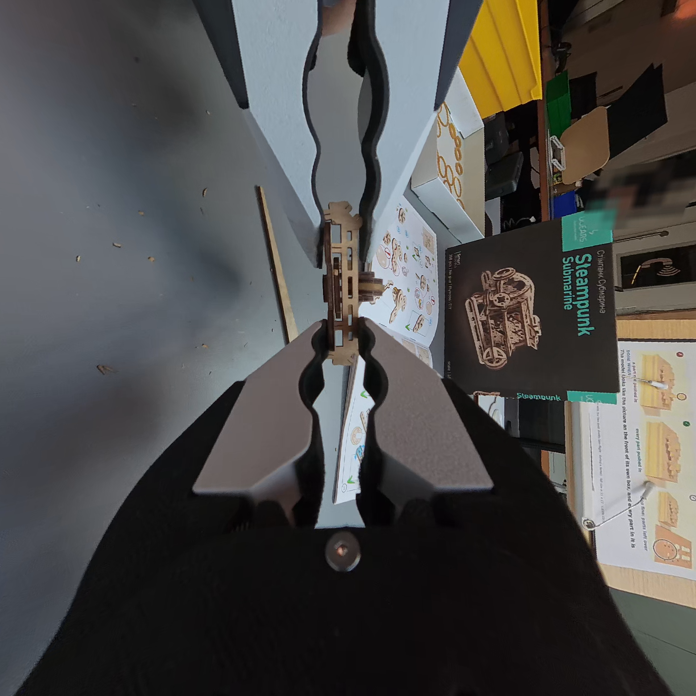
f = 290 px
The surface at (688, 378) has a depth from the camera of 366 mm.
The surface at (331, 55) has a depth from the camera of 237 mm.
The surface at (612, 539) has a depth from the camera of 366 mm.
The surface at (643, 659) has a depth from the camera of 42 mm.
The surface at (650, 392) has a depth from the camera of 377 mm.
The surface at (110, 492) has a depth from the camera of 122 mm.
